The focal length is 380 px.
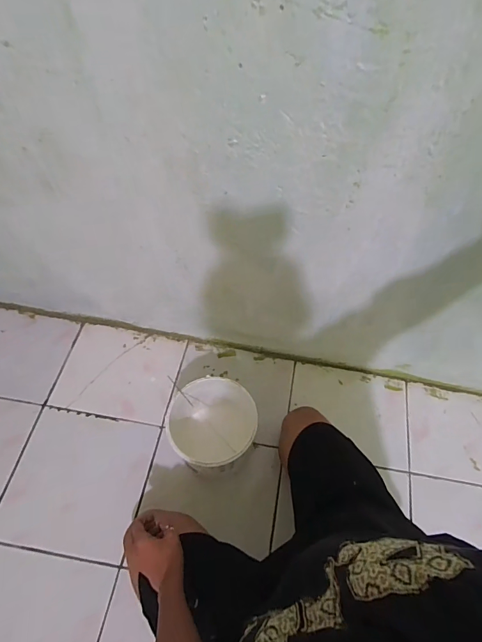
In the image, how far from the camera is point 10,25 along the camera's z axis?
1.549ft

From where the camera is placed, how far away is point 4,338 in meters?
1.058

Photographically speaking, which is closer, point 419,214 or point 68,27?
point 68,27

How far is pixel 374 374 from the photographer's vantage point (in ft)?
3.268

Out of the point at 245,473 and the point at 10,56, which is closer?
the point at 10,56

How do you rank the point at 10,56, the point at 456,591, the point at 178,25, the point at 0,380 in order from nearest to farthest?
the point at 456,591
the point at 178,25
the point at 10,56
the point at 0,380

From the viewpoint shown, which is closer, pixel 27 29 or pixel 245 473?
pixel 27 29

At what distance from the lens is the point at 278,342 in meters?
1.005

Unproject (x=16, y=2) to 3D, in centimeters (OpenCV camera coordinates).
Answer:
(-25.1, -35.6, 45.0)

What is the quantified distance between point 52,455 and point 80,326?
1.186 feet

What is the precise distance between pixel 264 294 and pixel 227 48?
0.469 metres

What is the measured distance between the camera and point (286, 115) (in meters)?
0.488

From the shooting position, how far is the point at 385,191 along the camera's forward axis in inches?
21.57

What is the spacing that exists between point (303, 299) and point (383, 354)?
27.7 centimetres

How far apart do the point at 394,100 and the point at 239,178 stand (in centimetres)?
23.0

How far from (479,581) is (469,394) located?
0.744 m

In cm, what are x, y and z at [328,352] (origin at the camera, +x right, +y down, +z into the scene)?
(23.0, 8.4, 97.5)

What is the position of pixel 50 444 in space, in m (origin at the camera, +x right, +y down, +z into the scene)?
(-0.457, 0.300, 0.912)

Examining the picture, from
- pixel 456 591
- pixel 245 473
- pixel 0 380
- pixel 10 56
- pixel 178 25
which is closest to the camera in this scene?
pixel 456 591

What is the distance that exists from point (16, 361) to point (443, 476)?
1129 mm

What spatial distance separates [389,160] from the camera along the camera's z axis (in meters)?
0.510

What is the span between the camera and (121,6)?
43.4 centimetres

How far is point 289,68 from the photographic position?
1.454ft
